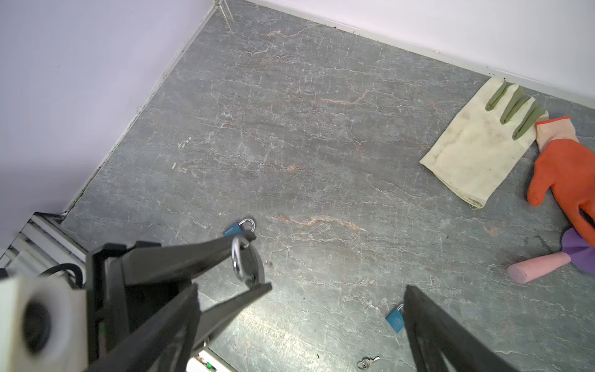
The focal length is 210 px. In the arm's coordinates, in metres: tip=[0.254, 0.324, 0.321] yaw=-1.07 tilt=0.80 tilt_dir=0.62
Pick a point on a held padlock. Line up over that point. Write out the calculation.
Held padlock: at (248, 261)
Going straight down, the gripper lands at: (319, 264)
Error right in the picture ≈ -0.041 m
Error up in the picture ≈ 0.013 m
Picture right, in the arm's axes = (cos(yaw), sin(yaw)) = (cos(-1.07), sin(-1.07)) = (0.480, -0.877)
Picture up, in the arm's axes = (-sin(yaw), cos(yaw)) = (0.877, 0.480)
Move = error right × picture right + error up × picture up = -0.041 × (0.480, -0.877) + 0.013 × (0.877, 0.480) = (-0.008, 0.042) m
Goal = tip + move = (0.254, 0.324) + (-0.008, 0.042) = (0.246, 0.366) m
Distance to move = √((-0.008)² + 0.042²) = 0.043 m
Already lined up (within 0.02 m)? 0.043 ≥ 0.02, so no
